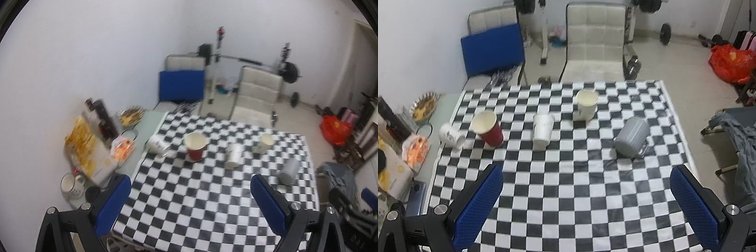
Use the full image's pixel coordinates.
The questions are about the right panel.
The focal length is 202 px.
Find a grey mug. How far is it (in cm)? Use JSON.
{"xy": [630, 137], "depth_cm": 57.7}
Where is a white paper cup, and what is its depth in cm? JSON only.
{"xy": [543, 130], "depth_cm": 61.3}
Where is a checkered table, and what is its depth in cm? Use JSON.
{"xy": [574, 191], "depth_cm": 54.4}
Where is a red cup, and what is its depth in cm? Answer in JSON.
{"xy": [488, 128], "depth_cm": 55.8}
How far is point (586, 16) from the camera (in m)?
1.239
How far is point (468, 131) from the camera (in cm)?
66.8
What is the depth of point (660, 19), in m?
2.429
